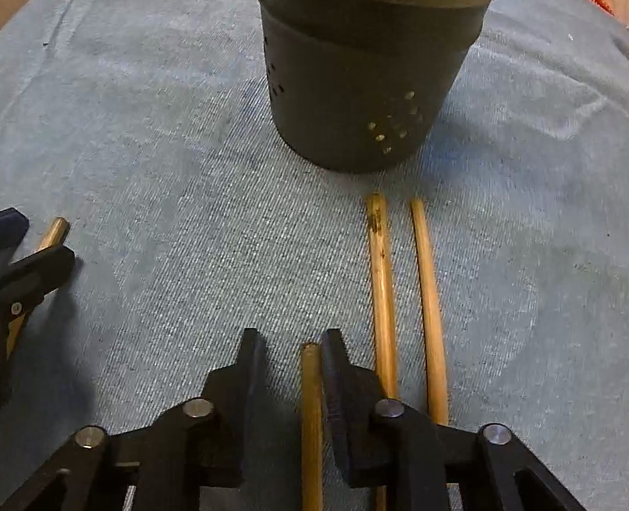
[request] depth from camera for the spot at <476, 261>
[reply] 13.6 centimeters.
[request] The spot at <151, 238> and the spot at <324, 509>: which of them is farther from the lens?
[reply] The spot at <151, 238>.
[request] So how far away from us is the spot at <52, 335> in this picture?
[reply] 12.0 centimeters.
